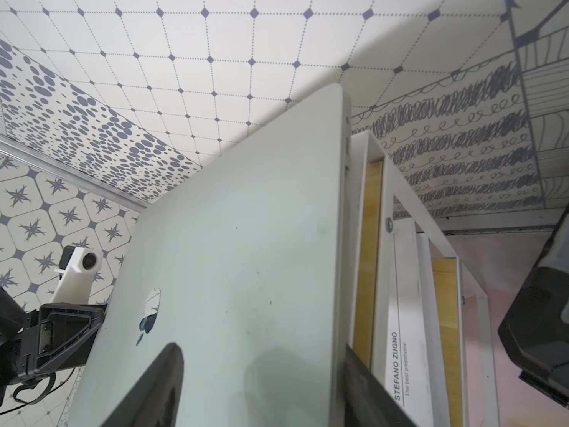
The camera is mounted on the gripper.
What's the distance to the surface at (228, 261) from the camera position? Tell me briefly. The surface at (228, 261) has a depth from the camera of 145 millimetres.
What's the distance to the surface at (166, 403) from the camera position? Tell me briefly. The surface at (166, 403) has a depth from the camera of 78 millimetres.
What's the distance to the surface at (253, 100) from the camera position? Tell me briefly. The surface at (253, 100) has a depth from the camera of 293 millimetres.
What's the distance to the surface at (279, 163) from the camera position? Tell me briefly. The surface at (279, 163) has a depth from the camera of 149 millimetres.
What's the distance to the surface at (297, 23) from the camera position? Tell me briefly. The surface at (297, 23) has a depth from the camera of 211 millimetres.
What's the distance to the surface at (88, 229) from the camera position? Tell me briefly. The surface at (88, 229) has a depth from the camera of 644 millimetres.
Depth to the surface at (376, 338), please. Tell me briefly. The camera sees the surface at (376, 338) at a depth of 122 millimetres.
